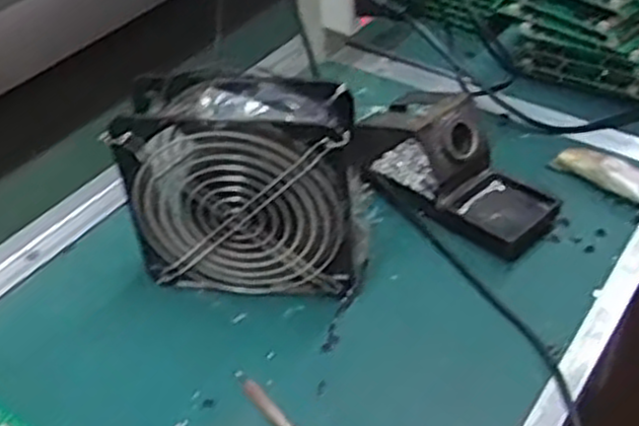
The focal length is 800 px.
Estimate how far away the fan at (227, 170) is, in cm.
54.7
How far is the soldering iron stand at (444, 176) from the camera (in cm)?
62.7
